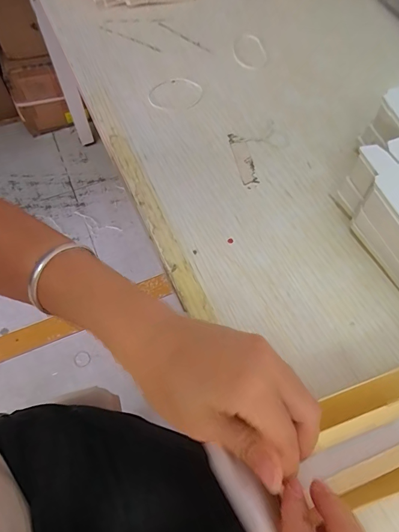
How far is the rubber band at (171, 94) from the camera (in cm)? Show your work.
Opposite edges: (148, 95), (202, 93)
Actual size ≈ 6.0 cm
Size in pixels = √((202 − 148)² + (95 − 93)²) = 54 px
Focal length ≈ 350 px
Depth = focal length × actual size / size in pixels = 350 × 6.0 / 54 = 38.9 cm
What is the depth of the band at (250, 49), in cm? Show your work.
Opposite edges: (250, 34), (250, 69)
Actual size ≈ 4.3 cm
Size in pixels = 69 − 34 = 35 px
Depth = focal length × actual size / size in pixels = 350 × 4.3 / 35 = 43.0 cm
